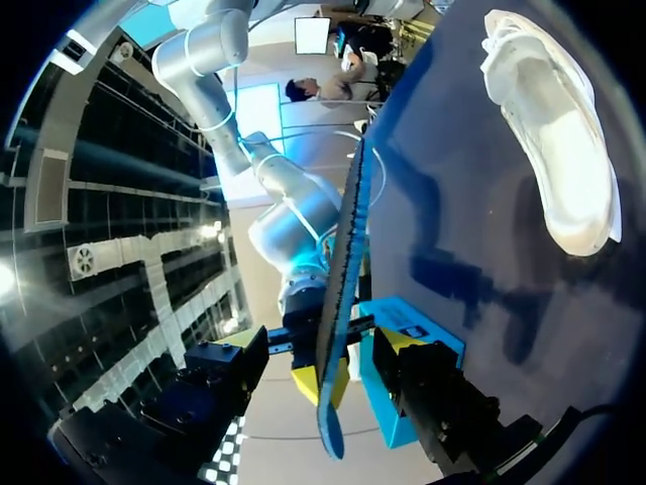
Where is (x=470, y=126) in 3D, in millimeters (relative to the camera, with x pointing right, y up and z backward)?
(251, 202, -249)

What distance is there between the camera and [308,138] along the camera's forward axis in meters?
1.93

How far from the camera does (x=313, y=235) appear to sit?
37.2 centimetres

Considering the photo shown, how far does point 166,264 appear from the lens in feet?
13.58

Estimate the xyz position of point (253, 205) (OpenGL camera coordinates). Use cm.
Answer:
(-72.5, 45.1, -219.3)

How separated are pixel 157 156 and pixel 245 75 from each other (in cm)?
364.4

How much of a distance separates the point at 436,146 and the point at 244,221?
7.104ft

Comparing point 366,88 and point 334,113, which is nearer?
point 366,88

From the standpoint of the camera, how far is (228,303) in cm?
674.5

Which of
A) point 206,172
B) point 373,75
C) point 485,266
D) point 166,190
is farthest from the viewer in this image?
point 206,172

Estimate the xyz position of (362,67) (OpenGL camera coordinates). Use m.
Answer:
(0.359, 1.551, -1.325)

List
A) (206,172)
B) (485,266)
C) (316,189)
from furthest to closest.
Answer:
(206,172) → (316,189) → (485,266)

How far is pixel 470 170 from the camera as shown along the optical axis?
0.922 feet

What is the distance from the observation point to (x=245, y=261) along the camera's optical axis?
2.36 m

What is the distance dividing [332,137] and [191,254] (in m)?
5.04

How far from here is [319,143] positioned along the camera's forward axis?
6.403 feet

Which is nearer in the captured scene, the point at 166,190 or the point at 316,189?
the point at 316,189

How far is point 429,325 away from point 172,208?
5730mm

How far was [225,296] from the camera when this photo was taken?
21.867 feet

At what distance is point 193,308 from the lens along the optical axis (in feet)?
16.39

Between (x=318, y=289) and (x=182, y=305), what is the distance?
5.76m

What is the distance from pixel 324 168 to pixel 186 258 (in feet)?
15.64
